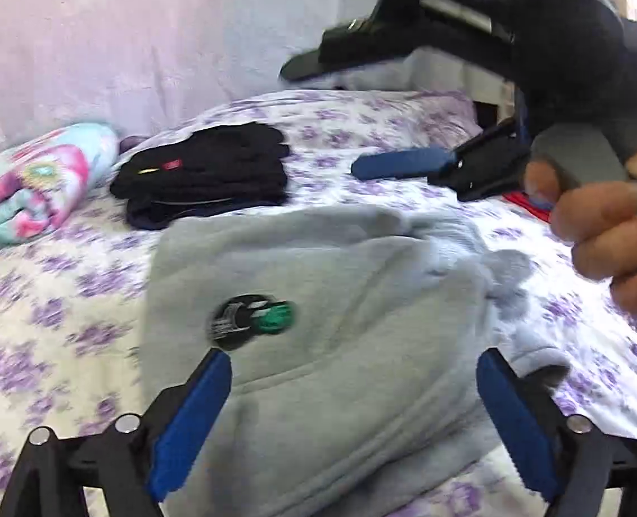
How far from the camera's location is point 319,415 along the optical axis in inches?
5.21

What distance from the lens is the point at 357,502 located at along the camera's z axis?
0.129 meters

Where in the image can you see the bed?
(21, 341)

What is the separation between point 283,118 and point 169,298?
2.241ft

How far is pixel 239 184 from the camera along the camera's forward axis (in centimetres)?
48.7

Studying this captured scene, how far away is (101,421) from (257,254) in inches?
6.16

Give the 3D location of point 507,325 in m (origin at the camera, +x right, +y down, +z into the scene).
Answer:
(0.114, 0.041, 0.184)

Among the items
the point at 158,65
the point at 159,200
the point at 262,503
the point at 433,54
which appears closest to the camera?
the point at 262,503

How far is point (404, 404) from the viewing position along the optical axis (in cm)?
13.4

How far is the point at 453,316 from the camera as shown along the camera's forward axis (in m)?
0.160

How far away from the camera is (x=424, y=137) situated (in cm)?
83.5

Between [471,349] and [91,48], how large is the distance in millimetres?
967

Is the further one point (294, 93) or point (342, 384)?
point (294, 93)

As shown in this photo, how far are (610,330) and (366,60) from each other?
30.4cm

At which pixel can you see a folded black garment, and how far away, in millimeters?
(206, 172), 469 millimeters

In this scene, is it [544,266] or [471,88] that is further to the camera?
[471,88]

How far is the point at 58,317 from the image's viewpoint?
26.2 cm

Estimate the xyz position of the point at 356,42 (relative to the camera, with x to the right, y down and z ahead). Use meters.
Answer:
(0.012, -0.081, 0.111)

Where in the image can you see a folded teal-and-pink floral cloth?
(21, 189)

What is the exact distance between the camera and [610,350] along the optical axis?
208mm
